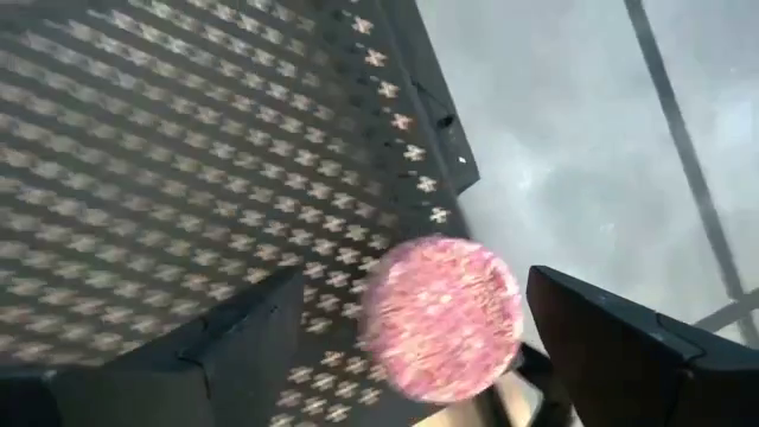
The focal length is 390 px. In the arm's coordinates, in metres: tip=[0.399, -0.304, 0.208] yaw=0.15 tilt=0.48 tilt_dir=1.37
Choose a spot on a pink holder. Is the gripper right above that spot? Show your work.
Pink holder: at (441, 317)
Where the gripper would land: (398, 272)
Offset right in the image ~ 0.017 m
Offset up in the image ~ -0.017 m
Image right, in the arm's axes = (cos(yaw), sin(yaw)) = (cos(0.15), sin(0.15)) = (0.989, 0.149)
Image up, in the arm's axes = (-sin(yaw), cos(yaw)) = (-0.149, 0.989)
Move = offset right * image right + offset up * image up = 0.017 * (0.989, 0.149) + (-0.017) * (-0.149, 0.989) = (0.019, -0.014) m
Goal = tip + move = (0.399, -0.304) + (0.019, -0.014) = (0.418, -0.318) m
Distance to move = sqrt(0.019**2 + (-0.014)**2) = 0.024 m
Lined up (within 0.02 m)? 0.024 >= 0.02, so no
